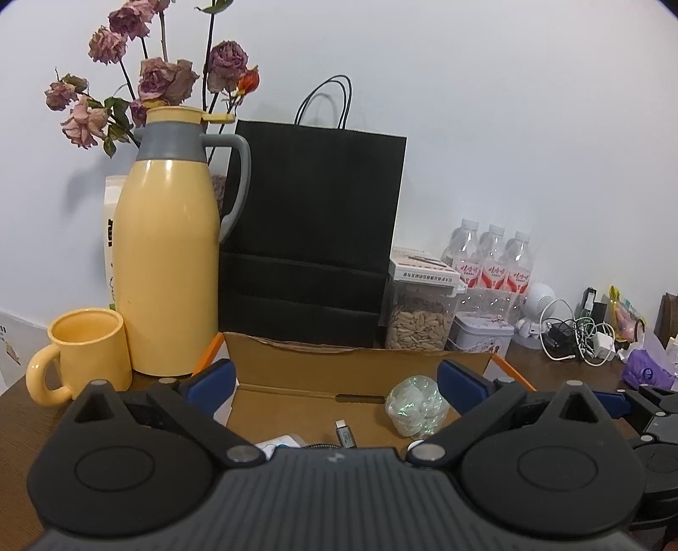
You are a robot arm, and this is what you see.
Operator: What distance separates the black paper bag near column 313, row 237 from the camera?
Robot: 45.2 centimeters.
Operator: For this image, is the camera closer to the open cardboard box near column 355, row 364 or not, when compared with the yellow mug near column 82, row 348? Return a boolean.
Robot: False
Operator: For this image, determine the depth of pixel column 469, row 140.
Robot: 52.3 centimeters.
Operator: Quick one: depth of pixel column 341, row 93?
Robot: 49.3 centimeters.
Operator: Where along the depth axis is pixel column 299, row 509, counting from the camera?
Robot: 4.4 centimeters.
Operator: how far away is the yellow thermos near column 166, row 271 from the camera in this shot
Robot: 30.4 centimeters.
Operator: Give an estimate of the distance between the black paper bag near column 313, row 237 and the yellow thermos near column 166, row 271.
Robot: 21.6 centimeters.
